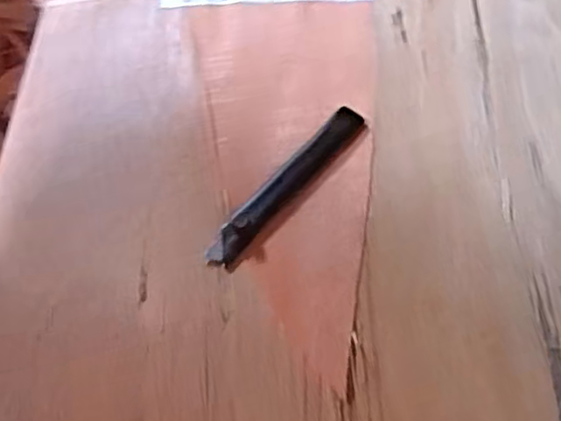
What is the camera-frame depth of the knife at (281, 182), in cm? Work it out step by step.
Edges: (357, 112), (207, 265)
Physical size across the view ≈ 14.8 cm
Size in pixels = √((357 − 207)² + (265 − 112)²) = 214 px
Focal length ≈ 640 px
Depth = focal length × physical size ÷ size in pixels = 640 × 14.8 ÷ 214 = 44.3 cm
